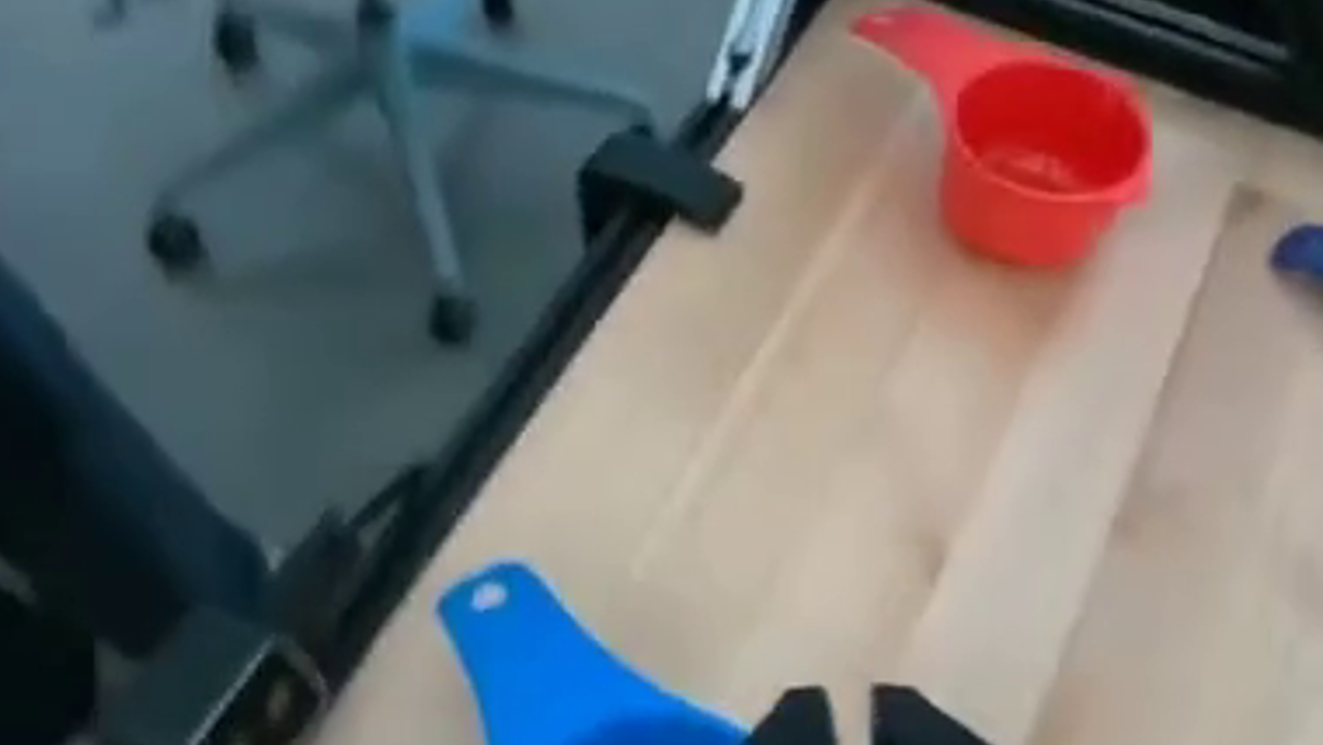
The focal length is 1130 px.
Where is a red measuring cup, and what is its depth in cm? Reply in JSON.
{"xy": [1028, 182], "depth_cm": 44.5}
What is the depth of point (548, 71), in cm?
151.9
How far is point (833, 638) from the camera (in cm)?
36.2
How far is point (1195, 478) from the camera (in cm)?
40.0
